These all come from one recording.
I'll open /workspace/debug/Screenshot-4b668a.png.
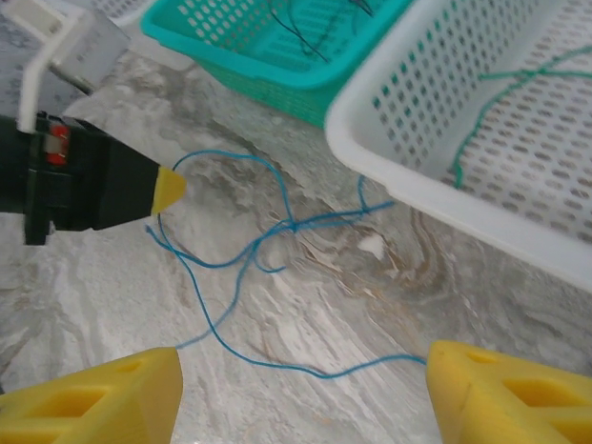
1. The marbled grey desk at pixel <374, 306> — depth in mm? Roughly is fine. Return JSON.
{"answer_mm": 265}
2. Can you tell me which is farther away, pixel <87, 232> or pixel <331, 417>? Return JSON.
{"answer": "pixel <87, 232>"}
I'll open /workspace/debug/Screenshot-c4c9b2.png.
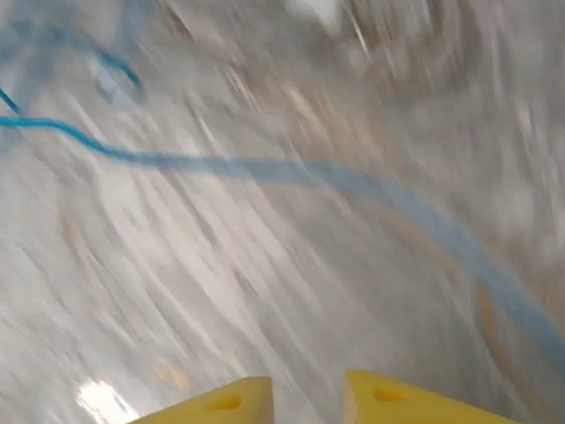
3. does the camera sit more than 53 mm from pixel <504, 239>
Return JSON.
{"answer": true}
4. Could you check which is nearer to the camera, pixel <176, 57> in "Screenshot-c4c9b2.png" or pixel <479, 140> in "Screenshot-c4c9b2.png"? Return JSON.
{"answer": "pixel <479, 140> in \"Screenshot-c4c9b2.png\""}
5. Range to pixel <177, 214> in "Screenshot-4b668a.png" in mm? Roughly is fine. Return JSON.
{"answer_mm": 374}
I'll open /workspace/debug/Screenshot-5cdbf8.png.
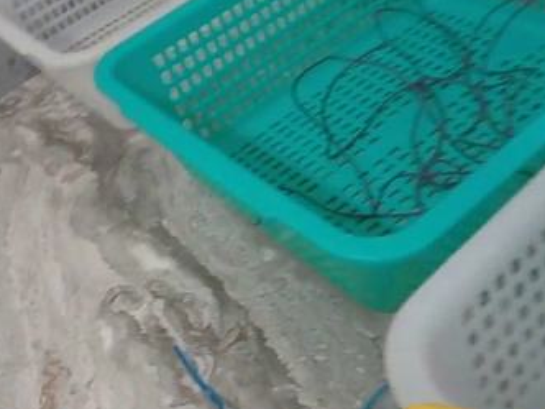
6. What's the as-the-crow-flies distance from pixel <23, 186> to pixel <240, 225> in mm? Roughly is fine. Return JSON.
{"answer_mm": 198}
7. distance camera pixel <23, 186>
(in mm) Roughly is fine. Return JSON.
{"answer_mm": 509}
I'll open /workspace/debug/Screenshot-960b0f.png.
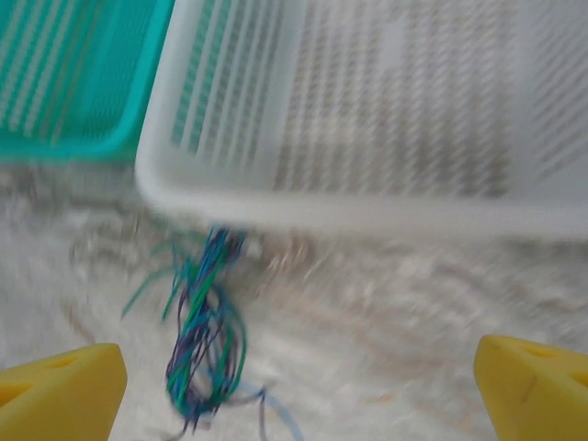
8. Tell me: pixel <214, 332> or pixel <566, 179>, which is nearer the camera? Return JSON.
{"answer": "pixel <566, 179>"}
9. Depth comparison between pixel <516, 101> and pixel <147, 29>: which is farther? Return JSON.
{"answer": "pixel <147, 29>"}
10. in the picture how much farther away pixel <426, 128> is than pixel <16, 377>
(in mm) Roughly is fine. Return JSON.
{"answer_mm": 188}
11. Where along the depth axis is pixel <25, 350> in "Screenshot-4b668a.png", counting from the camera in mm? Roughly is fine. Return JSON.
{"answer_mm": 358}
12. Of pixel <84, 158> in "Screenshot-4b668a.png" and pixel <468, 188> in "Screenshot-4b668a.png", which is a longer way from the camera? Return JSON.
{"answer": "pixel <468, 188> in \"Screenshot-4b668a.png\""}
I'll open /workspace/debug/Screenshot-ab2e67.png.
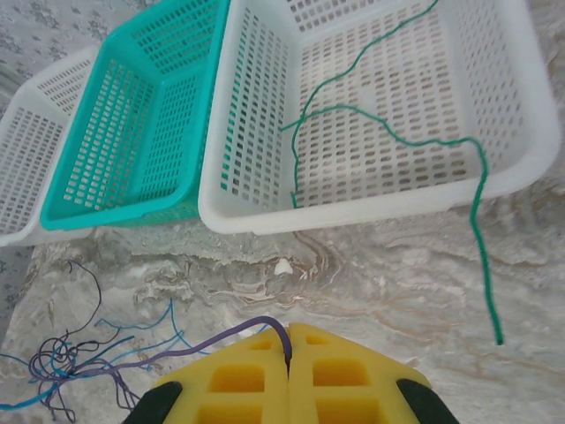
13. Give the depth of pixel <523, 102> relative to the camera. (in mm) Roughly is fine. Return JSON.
{"answer_mm": 210}
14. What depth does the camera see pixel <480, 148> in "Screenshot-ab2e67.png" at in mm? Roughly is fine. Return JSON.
{"answer_mm": 294}
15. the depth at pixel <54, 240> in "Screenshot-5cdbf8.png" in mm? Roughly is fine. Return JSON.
{"answer_mm": 458}
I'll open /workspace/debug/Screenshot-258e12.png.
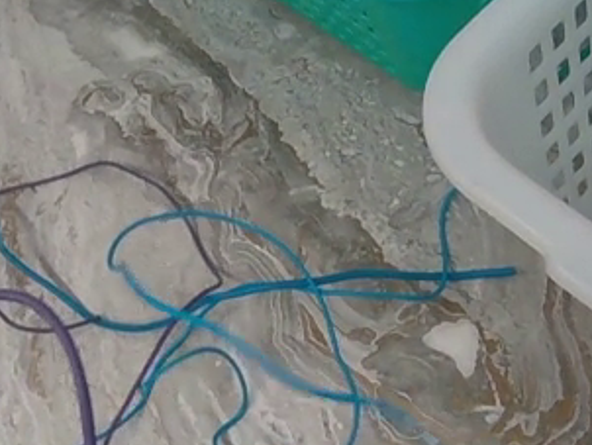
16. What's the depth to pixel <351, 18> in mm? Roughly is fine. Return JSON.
{"answer_mm": 312}
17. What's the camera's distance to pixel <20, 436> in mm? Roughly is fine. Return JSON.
{"answer_mm": 296}
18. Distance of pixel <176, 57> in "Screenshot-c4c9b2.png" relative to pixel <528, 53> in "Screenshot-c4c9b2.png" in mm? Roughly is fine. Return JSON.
{"answer_mm": 113}
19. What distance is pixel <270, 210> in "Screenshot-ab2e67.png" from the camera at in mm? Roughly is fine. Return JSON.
{"answer_mm": 362}
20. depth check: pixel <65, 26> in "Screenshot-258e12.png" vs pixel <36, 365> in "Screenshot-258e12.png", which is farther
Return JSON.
{"answer": "pixel <65, 26> in \"Screenshot-258e12.png\""}
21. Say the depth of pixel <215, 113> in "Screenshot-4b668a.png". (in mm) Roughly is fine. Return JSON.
{"answer_mm": 428}
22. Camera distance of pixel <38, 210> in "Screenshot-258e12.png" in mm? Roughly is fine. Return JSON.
{"answer_mm": 351}
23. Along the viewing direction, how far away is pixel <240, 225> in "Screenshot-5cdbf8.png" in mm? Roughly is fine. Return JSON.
{"answer_mm": 440}
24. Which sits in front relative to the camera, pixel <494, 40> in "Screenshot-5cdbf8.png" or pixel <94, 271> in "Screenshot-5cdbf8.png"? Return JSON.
{"answer": "pixel <94, 271> in \"Screenshot-5cdbf8.png\""}
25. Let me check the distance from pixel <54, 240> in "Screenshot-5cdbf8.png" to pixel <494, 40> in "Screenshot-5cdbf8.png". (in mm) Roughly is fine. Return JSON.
{"answer_mm": 372}
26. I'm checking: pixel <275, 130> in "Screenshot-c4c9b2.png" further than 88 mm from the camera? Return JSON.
{"answer": true}
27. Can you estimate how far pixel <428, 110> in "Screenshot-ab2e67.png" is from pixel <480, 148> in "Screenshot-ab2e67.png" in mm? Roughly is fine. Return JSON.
{"answer_mm": 74}
